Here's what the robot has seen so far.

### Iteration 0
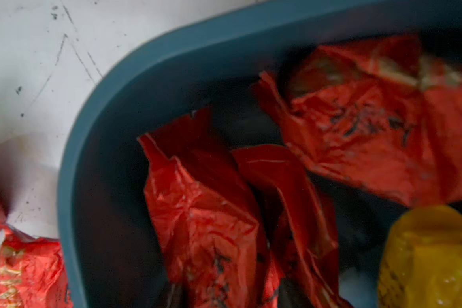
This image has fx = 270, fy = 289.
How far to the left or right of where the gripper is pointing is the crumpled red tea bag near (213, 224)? Measured left/right from the fingertips, the crumpled red tea bag near (213, 224) sits 0.5 cm left.

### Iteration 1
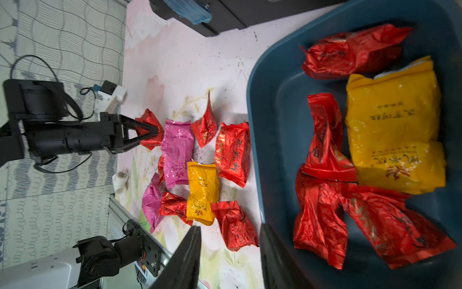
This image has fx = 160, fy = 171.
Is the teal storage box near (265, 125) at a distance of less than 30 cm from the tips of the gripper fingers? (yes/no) yes

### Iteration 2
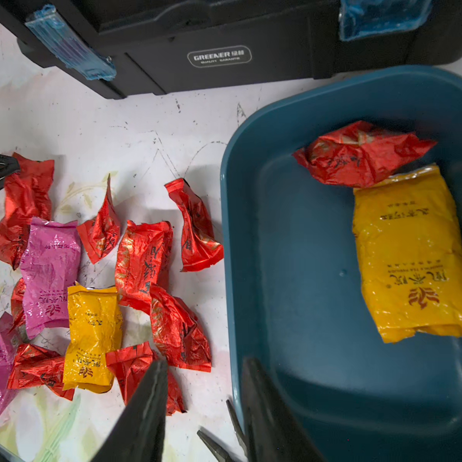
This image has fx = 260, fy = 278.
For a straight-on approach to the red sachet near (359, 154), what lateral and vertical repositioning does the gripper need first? The end effector points straight at the red sachet near (359, 154) after shifting 11.4 cm right and 4.7 cm up.
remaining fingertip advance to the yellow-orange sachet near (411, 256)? The gripper's remaining advance to be level with the yellow-orange sachet near (411, 256) is 8.7 cm.
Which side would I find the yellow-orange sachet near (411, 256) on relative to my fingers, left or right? To bring the tool in line with the yellow-orange sachet near (411, 256), nudge it right.
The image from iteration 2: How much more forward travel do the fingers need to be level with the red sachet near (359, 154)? The axial distance from the jaws to the red sachet near (359, 154) is 12.9 cm.
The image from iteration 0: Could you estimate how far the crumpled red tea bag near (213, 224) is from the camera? The crumpled red tea bag near (213, 224) appears at a camera distance of 8.8 cm.
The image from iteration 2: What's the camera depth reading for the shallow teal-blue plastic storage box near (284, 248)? The camera's distance to the shallow teal-blue plastic storage box near (284, 248) comes out to 24.2 cm.
